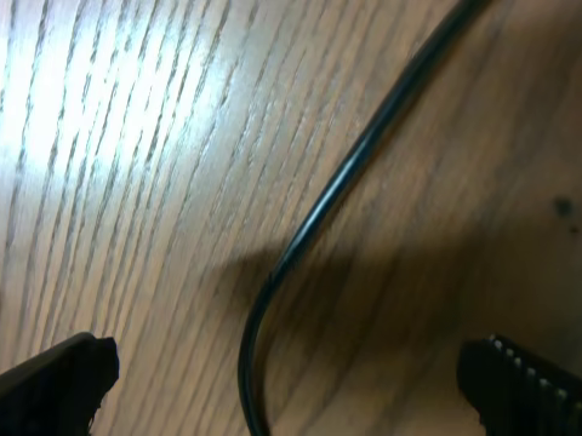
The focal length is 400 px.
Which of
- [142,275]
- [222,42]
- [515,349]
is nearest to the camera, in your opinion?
[515,349]

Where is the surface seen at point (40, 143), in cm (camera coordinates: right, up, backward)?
(-7.7, 2.3, -12.0)

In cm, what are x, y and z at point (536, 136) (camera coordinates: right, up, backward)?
(6.9, 2.3, -11.0)

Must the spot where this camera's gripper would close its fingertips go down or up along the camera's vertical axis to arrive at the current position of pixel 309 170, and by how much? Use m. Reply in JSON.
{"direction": "up", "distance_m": 0.048}

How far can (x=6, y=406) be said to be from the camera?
0.07 m

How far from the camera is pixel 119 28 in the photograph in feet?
0.36

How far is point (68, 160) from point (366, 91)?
0.09m

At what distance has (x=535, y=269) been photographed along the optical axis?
122 mm

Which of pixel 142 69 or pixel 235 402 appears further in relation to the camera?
pixel 235 402

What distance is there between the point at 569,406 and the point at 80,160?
0.13 m

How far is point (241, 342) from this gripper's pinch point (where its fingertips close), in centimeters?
4.2

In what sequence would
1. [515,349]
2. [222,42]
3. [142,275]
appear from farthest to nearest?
[142,275] > [222,42] > [515,349]

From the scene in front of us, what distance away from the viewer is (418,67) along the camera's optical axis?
10.6 cm

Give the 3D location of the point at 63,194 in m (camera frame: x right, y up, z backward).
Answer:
(-0.072, 0.007, -0.124)

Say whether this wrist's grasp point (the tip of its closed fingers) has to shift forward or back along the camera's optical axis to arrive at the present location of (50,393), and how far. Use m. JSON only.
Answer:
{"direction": "back", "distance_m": 0.019}

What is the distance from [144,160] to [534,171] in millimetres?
115

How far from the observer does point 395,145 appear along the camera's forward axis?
0.373 ft

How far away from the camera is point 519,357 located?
8.0cm

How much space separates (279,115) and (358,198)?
34 millimetres

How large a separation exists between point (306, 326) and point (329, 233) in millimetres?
34

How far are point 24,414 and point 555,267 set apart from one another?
0.462ft

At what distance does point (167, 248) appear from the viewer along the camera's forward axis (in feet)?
0.42

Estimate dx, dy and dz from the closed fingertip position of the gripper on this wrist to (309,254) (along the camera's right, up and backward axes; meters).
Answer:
(0.007, 0.022, -0.029)

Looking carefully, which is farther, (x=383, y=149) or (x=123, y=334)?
(x=123, y=334)

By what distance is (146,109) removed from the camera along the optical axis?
0.378 feet

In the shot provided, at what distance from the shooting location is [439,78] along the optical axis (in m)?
0.11
